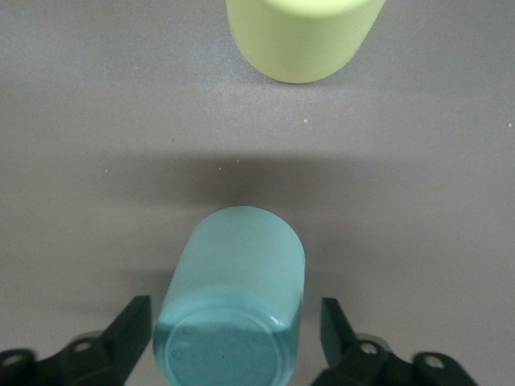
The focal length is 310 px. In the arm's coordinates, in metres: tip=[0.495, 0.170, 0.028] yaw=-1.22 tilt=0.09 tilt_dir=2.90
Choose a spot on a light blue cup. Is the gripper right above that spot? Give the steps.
Light blue cup: at (226, 331)
Spot straight below the gripper: (239, 307)
Gap right in the picture ≈ 0.002 m
Gap up in the picture ≈ 0.020 m (measured parallel to the ground, though from here the point appears below the landing spot)
Picture right, in the arm's axes = (cos(yaw), sin(yaw)) = (cos(-1.22), sin(-1.22)) = (0.344, -0.939)
Picture up, in the arm's axes = (-sin(yaw), cos(yaw)) = (0.939, 0.344)
Move = gap right × picture right + gap up × picture up = 0.002 × (0.344, -0.939) + 0.020 × (0.939, 0.344) = (0.019, 0.005) m
Goal = tip + move = (0.495, 0.170) + (0.019, 0.005) = (0.514, 0.175) m
Length of the move = √(0.019² + 0.005²) = 0.01965 m
Lined up (within 0.02 m)? 0.01965 < 0.02, so yes
